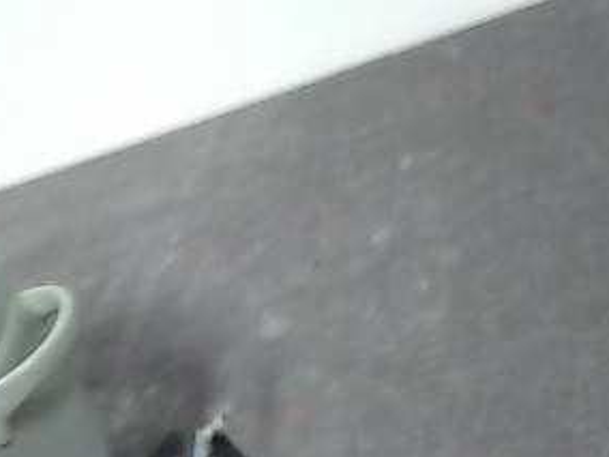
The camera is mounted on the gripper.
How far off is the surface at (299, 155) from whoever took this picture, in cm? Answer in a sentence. The camera is separated from the surface at (299, 155) by 70.4 centimeters.
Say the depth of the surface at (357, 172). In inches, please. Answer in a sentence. The surface at (357, 172) sits 25.6 inches from the camera.
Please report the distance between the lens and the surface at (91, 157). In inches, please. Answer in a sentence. From the viewpoint of this photo, the surface at (91, 157) is 34.1 inches away.
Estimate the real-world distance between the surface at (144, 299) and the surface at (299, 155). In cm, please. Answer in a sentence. From the surface at (144, 299) to the surface at (299, 155) it is 16.5 centimeters.
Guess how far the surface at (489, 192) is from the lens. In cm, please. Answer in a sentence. In this image, the depth of the surface at (489, 192) is roughly 56.9 centimeters.
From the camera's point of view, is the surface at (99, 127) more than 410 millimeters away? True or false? True
